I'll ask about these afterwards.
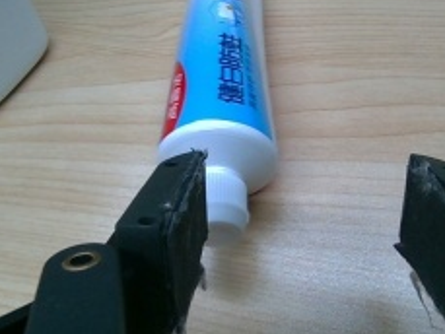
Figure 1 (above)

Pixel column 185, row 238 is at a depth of 8.1 cm.
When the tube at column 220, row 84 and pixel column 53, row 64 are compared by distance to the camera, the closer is the tube at column 220, row 84.
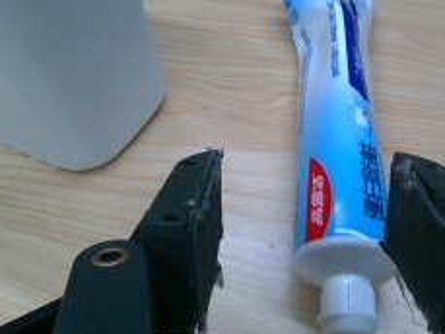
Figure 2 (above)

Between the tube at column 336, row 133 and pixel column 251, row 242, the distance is 5.6 cm.
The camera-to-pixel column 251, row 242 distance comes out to 17.2 cm.
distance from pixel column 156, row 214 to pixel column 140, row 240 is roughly 0.5 cm
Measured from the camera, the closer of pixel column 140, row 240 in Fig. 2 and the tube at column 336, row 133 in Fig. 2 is pixel column 140, row 240 in Fig. 2.
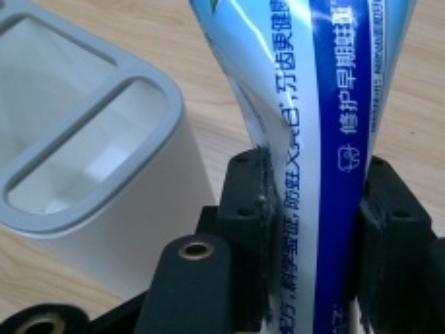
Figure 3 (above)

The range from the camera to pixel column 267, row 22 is 7.3 cm.
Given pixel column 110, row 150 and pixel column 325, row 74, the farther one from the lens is pixel column 110, row 150.
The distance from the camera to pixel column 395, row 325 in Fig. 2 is 14.6 cm.
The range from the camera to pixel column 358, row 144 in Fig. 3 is 7.6 cm.
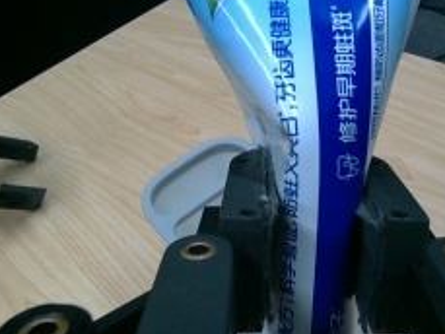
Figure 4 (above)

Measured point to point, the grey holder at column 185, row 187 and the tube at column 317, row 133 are 19.1 cm apart.
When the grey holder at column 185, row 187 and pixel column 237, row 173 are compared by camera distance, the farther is the grey holder at column 185, row 187.
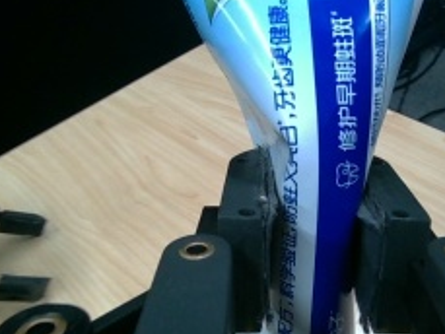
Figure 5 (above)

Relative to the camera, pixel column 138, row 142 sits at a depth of 52.2 cm.
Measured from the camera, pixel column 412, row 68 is 158.3 cm away.
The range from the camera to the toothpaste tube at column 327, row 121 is 7.5 cm.
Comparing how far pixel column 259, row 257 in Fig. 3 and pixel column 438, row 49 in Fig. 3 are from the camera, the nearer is pixel column 259, row 257 in Fig. 3.
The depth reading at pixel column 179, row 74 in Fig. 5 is 61.6 cm.
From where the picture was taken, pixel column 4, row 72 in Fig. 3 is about 20.2 cm away.
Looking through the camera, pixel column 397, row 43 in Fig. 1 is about 18.0 cm away.
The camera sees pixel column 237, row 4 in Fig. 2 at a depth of 27.6 cm.
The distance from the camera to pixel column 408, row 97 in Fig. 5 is 147.5 cm.
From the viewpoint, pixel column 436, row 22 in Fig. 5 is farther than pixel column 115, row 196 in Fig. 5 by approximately 112.0 cm.
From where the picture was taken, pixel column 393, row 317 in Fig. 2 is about 14.8 cm away.
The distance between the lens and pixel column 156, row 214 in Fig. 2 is 7.9 cm.
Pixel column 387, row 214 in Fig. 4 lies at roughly 7.3 cm from the camera.
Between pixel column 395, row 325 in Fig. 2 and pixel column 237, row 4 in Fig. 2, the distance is 21.5 cm.
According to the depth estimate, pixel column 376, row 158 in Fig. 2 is 14.7 cm from the camera.
